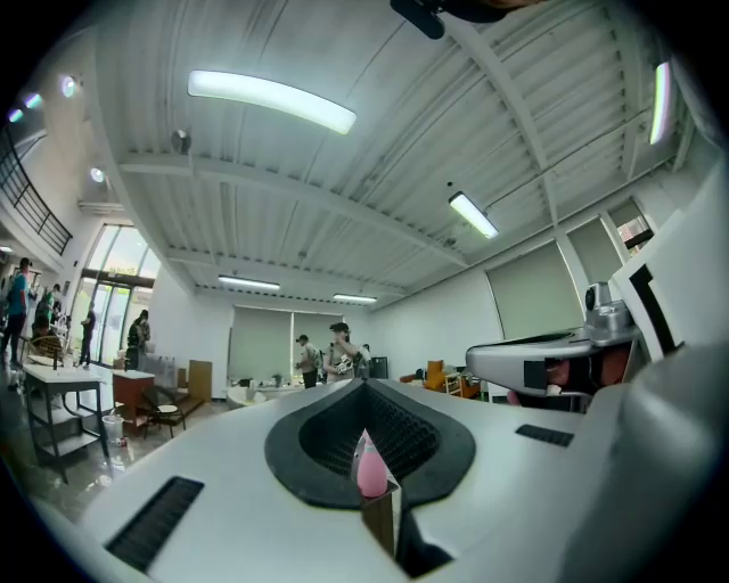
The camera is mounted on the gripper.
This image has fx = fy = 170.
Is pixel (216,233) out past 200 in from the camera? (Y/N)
N

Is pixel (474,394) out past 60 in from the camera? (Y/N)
Y

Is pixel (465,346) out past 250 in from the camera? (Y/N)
N

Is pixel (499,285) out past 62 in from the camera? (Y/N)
Y

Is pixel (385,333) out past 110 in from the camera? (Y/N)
Y

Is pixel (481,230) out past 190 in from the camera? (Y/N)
N

